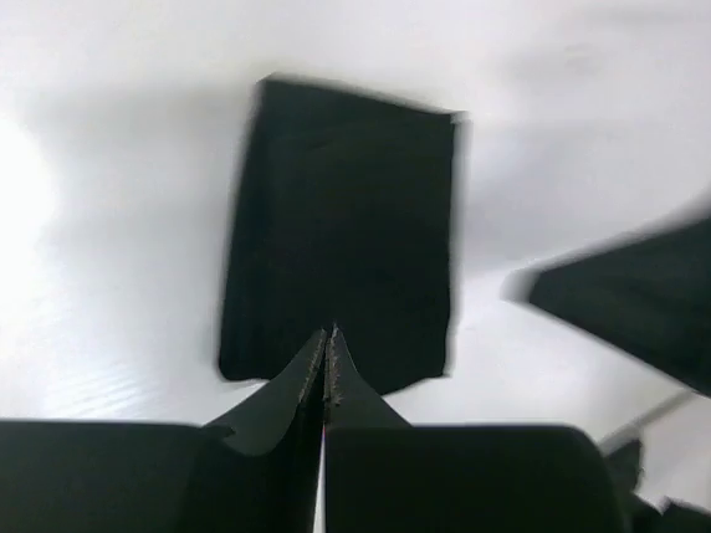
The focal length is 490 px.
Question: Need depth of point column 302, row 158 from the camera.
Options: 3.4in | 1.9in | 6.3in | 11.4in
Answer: 11.4in

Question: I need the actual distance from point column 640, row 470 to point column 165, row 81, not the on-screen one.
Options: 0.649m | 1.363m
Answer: 0.649m

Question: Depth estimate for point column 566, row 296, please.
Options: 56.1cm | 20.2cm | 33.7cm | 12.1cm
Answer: 20.2cm

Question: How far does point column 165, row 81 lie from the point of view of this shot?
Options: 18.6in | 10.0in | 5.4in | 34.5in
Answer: 10.0in

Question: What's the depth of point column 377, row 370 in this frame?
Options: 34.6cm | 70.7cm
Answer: 34.6cm

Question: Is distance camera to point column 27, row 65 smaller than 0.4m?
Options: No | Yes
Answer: Yes

